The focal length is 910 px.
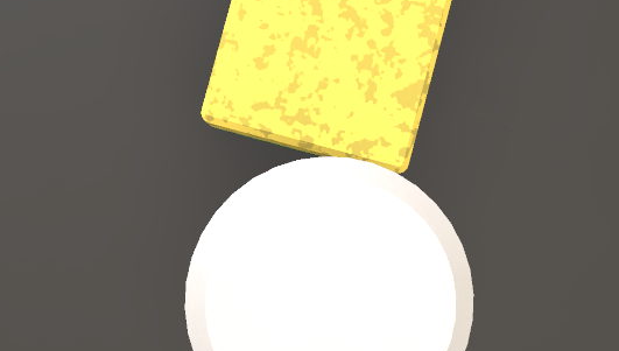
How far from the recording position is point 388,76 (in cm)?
27.2

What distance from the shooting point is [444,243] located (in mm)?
165

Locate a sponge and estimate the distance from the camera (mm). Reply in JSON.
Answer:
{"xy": [340, 15], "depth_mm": 272}

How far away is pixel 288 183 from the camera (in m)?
0.164

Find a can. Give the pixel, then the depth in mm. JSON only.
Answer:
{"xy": [329, 295], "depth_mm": 163}

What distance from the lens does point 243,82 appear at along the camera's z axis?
0.271m

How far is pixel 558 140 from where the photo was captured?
300 millimetres

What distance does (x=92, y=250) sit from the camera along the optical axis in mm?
295

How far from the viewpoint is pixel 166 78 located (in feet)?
0.974
